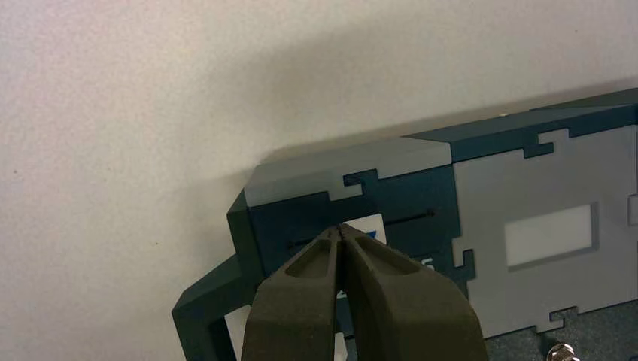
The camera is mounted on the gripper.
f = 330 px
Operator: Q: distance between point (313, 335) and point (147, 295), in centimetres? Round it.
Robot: 22 centimetres
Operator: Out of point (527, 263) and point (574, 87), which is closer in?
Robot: point (527, 263)
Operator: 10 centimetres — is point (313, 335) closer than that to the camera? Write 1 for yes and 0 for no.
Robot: 1
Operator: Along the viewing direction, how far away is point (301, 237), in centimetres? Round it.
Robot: 15 centimetres
